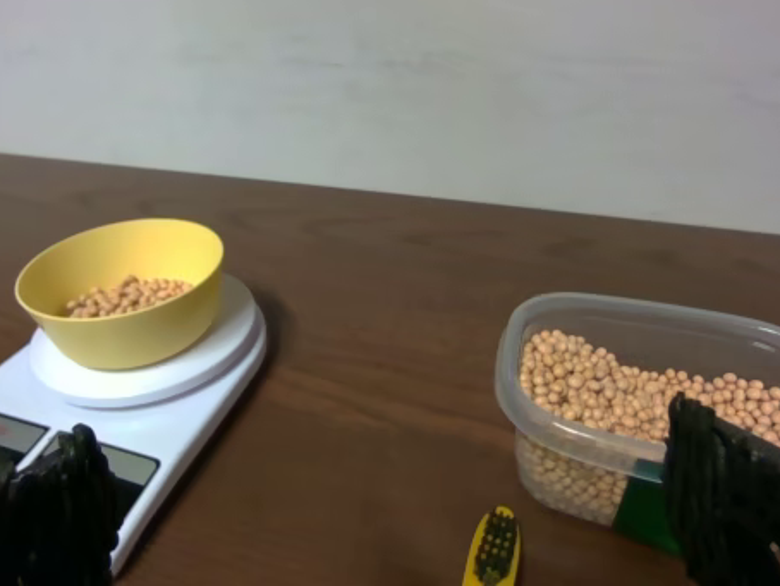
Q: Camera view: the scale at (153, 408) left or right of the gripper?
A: Left.
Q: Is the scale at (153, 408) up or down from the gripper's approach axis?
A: Down.
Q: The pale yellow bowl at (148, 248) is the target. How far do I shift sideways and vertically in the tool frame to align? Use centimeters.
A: 15.6 cm left, then 7.3 cm down.
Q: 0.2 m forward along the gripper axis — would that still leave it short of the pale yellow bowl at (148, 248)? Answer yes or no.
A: Yes.
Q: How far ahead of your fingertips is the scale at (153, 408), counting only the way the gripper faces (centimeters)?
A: 18.4 cm.
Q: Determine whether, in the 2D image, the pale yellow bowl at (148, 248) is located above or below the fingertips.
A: Above.
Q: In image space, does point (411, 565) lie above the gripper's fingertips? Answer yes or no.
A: No.
